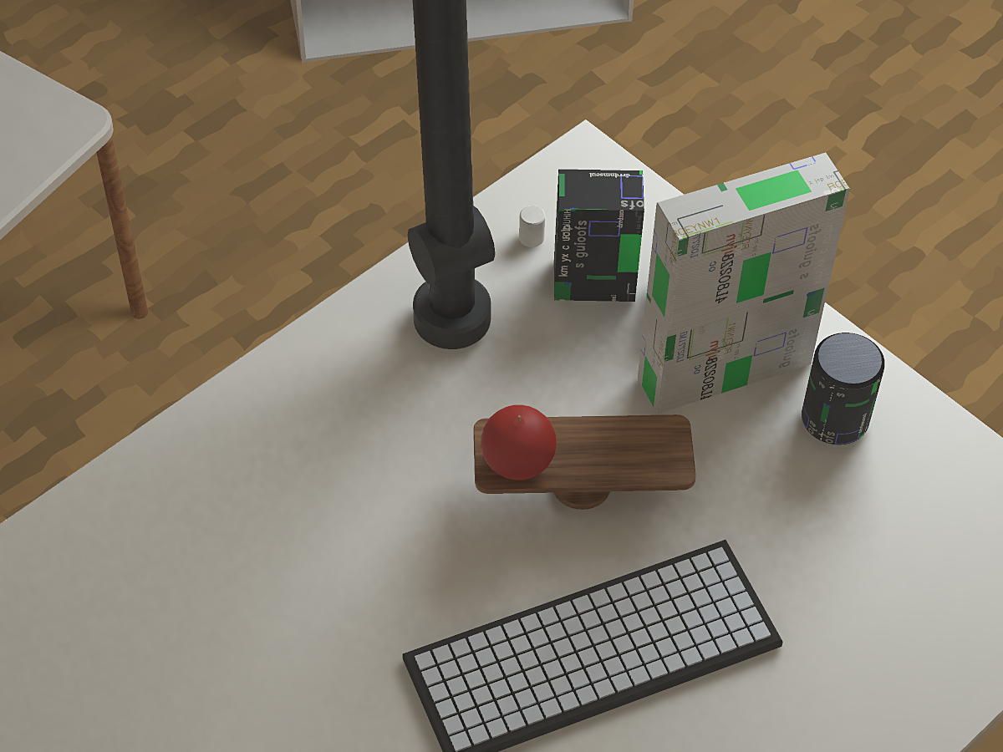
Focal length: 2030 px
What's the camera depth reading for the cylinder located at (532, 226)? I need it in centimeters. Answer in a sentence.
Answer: The z-distance from the camera to the cylinder located at (532, 226) is 232 centimeters.
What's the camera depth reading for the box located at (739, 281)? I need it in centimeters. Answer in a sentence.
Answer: The z-distance from the camera to the box located at (739, 281) is 208 centimeters.
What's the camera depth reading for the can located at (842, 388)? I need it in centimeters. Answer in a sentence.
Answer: The z-distance from the camera to the can located at (842, 388) is 211 centimeters.
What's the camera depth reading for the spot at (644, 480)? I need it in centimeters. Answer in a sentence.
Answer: The z-distance from the camera to the spot at (644, 480) is 209 centimeters.
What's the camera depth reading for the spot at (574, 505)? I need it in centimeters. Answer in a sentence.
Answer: The z-distance from the camera to the spot at (574, 505) is 214 centimeters.
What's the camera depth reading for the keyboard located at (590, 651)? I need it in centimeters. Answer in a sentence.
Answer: The z-distance from the camera to the keyboard located at (590, 651) is 202 centimeters.
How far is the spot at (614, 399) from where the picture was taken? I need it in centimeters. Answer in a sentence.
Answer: The range from the camera to the spot at (614, 399) is 223 centimeters.
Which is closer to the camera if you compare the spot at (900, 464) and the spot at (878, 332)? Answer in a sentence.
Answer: In the comparison between the spot at (900, 464) and the spot at (878, 332), the closer to the camera is the spot at (900, 464).
